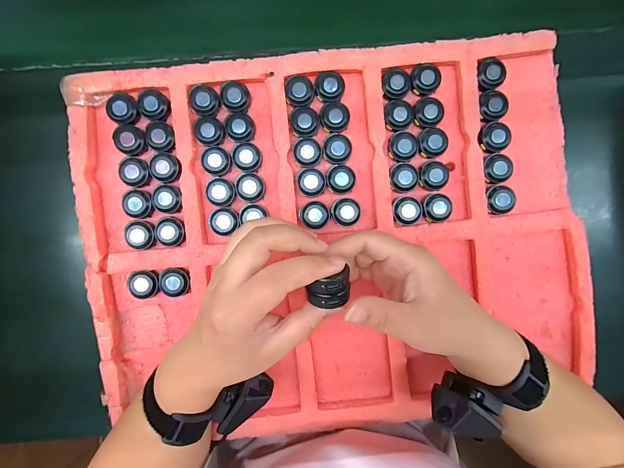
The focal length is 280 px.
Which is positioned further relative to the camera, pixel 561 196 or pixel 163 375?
pixel 561 196

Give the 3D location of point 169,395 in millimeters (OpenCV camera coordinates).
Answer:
(-108, 123, 216)

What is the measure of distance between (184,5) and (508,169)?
0.542 metres

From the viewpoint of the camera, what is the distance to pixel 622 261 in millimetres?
351

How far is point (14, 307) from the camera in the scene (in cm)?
36.0

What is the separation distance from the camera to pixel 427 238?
0.292 metres

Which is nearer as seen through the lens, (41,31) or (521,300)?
(521,300)

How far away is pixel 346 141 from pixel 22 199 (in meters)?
0.412

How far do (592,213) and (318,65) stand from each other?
34.4 centimetres

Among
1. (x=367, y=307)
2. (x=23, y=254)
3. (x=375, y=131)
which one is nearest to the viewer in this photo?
(x=367, y=307)

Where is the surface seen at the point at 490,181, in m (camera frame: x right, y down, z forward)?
(0.184, -0.055, 0.293)

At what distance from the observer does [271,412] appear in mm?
304

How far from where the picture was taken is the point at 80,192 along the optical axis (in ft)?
0.919

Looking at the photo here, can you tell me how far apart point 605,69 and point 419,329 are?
0.419m

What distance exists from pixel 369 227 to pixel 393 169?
6.4 cm

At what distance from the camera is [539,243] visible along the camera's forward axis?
301 millimetres

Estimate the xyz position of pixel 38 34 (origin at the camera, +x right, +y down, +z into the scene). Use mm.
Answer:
(-358, -261, 373)

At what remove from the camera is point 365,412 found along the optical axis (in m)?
0.295

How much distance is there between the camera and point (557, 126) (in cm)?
30.0

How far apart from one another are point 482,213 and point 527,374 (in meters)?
0.148

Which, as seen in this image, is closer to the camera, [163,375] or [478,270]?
[163,375]

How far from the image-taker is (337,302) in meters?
0.181

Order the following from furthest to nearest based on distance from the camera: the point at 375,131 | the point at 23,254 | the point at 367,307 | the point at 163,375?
the point at 23,254
the point at 375,131
the point at 163,375
the point at 367,307
